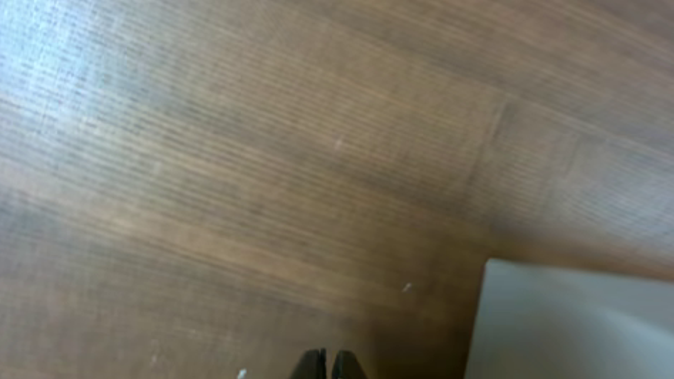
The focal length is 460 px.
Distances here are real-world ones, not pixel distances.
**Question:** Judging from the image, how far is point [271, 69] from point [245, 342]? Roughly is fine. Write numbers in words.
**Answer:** Ten centimetres.

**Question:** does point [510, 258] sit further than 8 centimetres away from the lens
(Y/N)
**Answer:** Y.

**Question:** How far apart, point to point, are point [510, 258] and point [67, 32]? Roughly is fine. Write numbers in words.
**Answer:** Nineteen centimetres.

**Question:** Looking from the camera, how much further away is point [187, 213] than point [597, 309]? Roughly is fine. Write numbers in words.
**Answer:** Three centimetres.

